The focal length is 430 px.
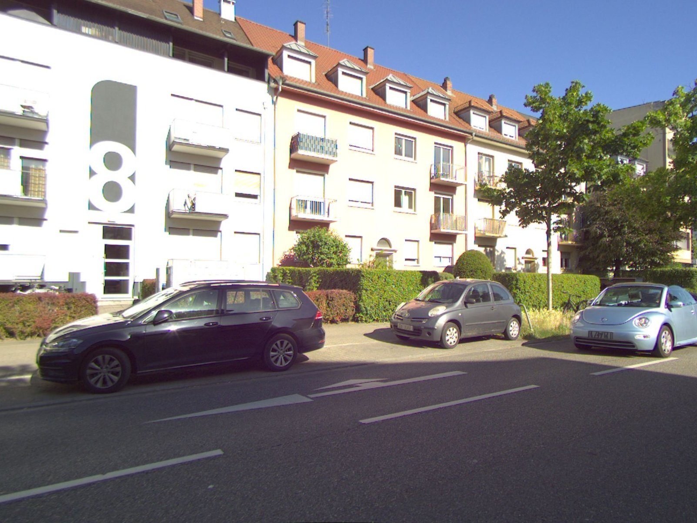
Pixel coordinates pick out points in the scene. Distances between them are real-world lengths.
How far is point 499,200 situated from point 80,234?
1526 centimetres

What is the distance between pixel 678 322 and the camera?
30.1ft

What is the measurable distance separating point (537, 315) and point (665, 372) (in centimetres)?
569

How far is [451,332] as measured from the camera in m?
9.80

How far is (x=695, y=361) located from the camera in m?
8.00

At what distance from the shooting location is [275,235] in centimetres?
2074

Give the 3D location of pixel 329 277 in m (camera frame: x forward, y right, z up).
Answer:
(15.63, -0.69, -0.56)

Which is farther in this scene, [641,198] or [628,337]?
[641,198]

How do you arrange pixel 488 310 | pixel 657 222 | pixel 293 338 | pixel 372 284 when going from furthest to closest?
pixel 657 222
pixel 372 284
pixel 488 310
pixel 293 338

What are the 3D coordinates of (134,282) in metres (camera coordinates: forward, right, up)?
(17.29, -8.74, -0.84)

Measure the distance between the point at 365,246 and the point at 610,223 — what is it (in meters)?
20.0

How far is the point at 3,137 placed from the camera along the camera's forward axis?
15.1m

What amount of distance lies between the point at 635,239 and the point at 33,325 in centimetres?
3456

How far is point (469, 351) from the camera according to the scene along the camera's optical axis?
929 centimetres

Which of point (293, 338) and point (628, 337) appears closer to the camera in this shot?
point (293, 338)

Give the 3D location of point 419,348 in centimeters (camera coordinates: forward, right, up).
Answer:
(948, 156, -185)

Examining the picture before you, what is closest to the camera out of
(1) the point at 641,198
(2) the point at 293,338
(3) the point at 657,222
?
(2) the point at 293,338

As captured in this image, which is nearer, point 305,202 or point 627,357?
point 627,357

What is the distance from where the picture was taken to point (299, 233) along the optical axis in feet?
63.9

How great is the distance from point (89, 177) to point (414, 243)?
55.8ft

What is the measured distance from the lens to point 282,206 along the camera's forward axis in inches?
824

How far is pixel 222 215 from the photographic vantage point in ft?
59.6

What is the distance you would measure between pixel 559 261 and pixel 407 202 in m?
16.1
